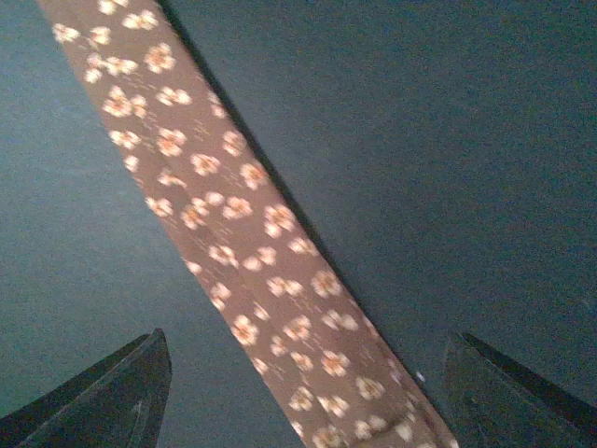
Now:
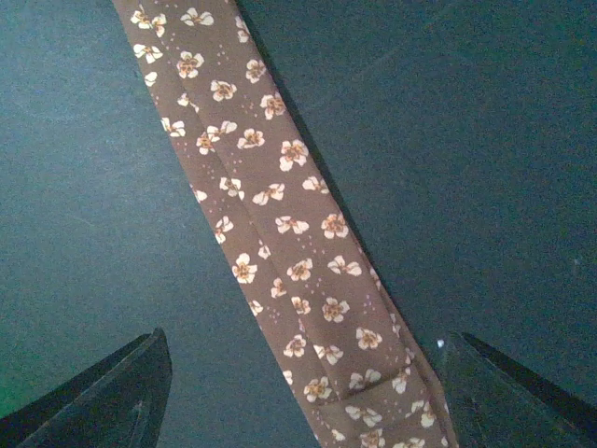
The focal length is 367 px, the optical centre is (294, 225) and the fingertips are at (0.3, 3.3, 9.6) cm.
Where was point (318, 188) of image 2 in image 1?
[305, 247]
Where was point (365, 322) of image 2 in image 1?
[365, 373]
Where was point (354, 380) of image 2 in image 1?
[361, 428]
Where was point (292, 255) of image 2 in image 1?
[287, 313]
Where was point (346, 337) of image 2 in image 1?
[349, 388]
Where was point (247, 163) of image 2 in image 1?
[235, 231]
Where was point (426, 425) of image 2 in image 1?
out of view
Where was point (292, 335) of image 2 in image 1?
[296, 388]
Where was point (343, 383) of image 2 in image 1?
[350, 432]
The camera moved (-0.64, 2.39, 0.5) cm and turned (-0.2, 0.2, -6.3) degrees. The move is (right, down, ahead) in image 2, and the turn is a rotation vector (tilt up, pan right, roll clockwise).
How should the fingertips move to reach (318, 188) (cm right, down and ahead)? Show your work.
In image 1: (305, 247)
Lens distortion: small
Without the rotation = (305, 247) rotated by (0.2, -0.2, 6.3) degrees = (301, 247)
Parallax in y = 247 - 188 = 59 px
Pixels from centre = 247 - 225 = 22 px
Depth = (focal length · move down - pixels from centre · move ahead) / parallax = (367 · 2.39 - 22 · 0.5) / 59 = (877.13 - 11) / 59 = 866.13 / 59 = 14.7 cm
Right of the camera = (x - centre x) · depth / focal length = (318 - 294) · 14.7 / 367 = 1.0 cm
Down from the camera = (y - centre y) · depth / focal length = (188 - 225) · 14.7 / 367 = -1.5 cm
From the fingertips = (right, down, depth) - fingertips = (1.0, -1.5, 14.7) - (0.3, 3.3, 9.6) = (0.7, -4.8, 5.1) cm
Between the fingers? no
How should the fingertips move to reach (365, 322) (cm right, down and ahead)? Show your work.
In image 1: (365, 373)
Lens distortion: small
Without the rotation = (365, 373) rotated by (0.2, -0.2, 6.3) degrees = (347, 378)
Parallax in y = 378 - 322 = 56 px
Pixels from centre = 378 - 225 = 153 px
Depth = (focal length · move down - pixels from centre · move ahead) / parallax = (367 · 2.39 - 153 · 0.5) / 56 = (877.13 - 76.5) / 56 = 800.63 / 56 = 14.3 cm
Right of the camera = (x - centre x) · depth / focal length = (365 - 294) · 14.3 / 367 = 2.8 cm
Down from the camera = (y - centre y) · depth / focal length = (322 - 225) · 14.3 / 367 = 3.8 cm
From the fingertips = (right, down, depth) - fingertips = (2.8, 3.8, 14.3) - (0.3, 3.3, 9.6) = (2.5, 0.5, 4.7) cm
Between the fingers? no
